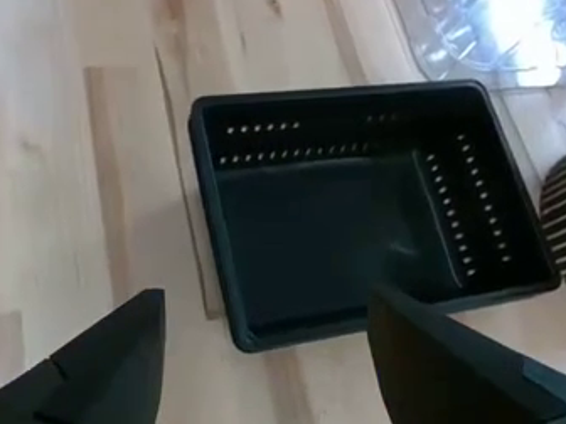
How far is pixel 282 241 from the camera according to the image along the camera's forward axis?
0.284m

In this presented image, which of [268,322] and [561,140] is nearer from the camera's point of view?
[268,322]

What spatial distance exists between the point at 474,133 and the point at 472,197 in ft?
0.106

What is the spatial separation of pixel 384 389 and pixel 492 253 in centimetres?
19.5

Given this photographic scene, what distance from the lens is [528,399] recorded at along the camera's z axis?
0.066m

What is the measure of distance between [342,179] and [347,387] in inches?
4.38

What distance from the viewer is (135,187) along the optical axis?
0.290 meters

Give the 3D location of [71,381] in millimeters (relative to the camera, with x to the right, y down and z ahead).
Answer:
(-26, 21, 65)

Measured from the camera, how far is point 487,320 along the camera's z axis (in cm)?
32.0

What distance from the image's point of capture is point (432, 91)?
0.912ft

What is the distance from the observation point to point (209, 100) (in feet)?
0.798

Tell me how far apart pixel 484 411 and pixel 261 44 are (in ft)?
1.021

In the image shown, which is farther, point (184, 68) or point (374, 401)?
point (184, 68)

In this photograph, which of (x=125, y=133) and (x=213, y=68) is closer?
(x=125, y=133)

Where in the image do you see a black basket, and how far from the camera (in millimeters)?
(359, 204), 305 millimeters

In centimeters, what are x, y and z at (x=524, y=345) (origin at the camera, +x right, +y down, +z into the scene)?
(13.6, 7.6, 32.1)

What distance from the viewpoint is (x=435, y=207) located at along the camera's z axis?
1.028 feet

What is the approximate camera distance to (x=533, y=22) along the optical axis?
31.8 cm
